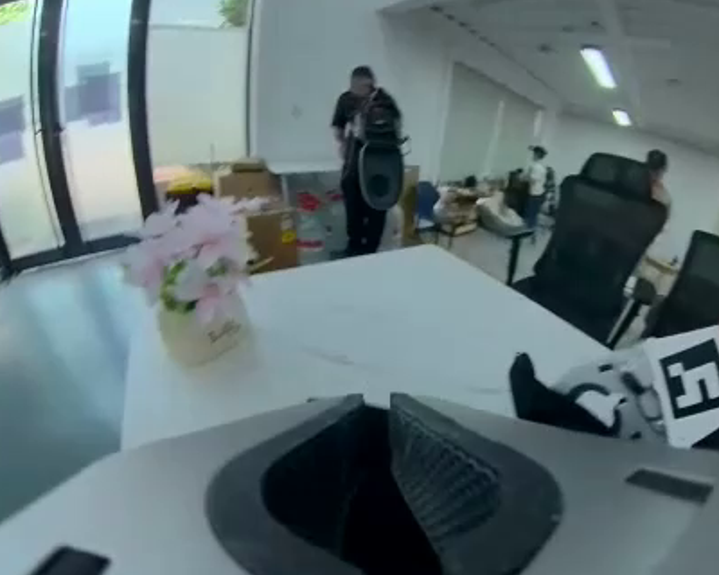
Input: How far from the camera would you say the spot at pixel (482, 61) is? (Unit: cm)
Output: Approximately 289.2cm.
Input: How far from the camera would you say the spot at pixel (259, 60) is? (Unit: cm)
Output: Approximately 179.5cm.
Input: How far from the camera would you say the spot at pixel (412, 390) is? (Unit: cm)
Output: Approximately 32.8cm.
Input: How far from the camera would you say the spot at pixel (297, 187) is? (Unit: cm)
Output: Approximately 215.9cm.
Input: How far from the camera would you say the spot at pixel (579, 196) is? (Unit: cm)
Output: Approximately 101.4cm.
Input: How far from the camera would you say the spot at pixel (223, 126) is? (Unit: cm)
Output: Approximately 212.4cm.
